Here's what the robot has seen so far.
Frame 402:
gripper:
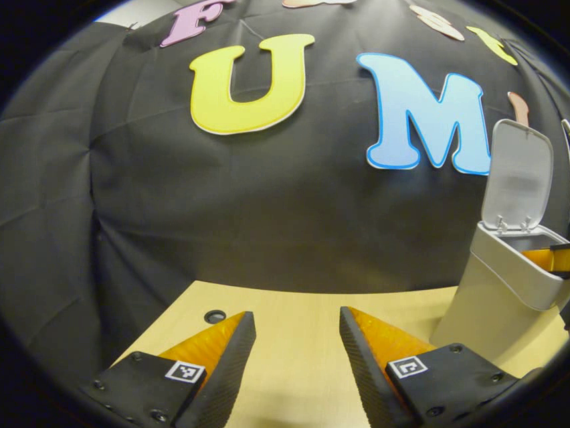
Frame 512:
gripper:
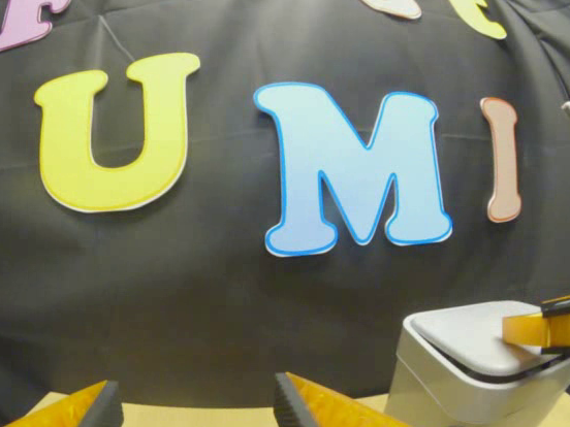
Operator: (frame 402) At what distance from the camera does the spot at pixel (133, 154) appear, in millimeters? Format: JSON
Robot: {"value_mm": 520}
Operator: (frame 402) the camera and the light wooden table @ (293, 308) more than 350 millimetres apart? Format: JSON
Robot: {"value": true}
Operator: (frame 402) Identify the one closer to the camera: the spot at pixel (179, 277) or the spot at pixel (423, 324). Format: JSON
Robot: {"value": "spot at pixel (423, 324)"}
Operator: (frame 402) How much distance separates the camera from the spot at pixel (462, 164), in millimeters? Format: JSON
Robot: {"value_mm": 380}
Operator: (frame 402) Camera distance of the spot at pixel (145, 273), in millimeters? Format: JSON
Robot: {"value_mm": 651}
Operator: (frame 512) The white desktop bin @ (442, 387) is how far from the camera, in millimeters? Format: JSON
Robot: {"value_mm": 268}
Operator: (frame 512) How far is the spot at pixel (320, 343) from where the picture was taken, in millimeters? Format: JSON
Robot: {"value_mm": 590}
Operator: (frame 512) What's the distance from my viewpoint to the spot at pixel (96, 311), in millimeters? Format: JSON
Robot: {"value_mm": 517}
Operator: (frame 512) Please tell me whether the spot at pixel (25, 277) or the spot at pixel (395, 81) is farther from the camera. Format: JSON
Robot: {"value": "spot at pixel (395, 81)"}
